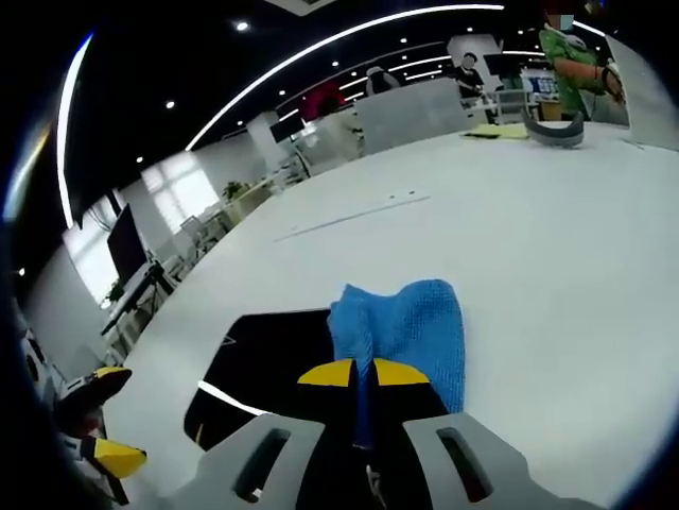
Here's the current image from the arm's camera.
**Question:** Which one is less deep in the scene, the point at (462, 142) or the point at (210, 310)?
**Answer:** point at (210, 310)

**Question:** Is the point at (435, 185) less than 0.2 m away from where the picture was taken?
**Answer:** No.

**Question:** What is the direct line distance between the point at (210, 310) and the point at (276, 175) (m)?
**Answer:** 3.747

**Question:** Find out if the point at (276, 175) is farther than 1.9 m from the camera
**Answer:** Yes.

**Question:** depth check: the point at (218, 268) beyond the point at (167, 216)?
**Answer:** No.

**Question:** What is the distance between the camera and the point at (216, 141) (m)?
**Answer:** 4.104

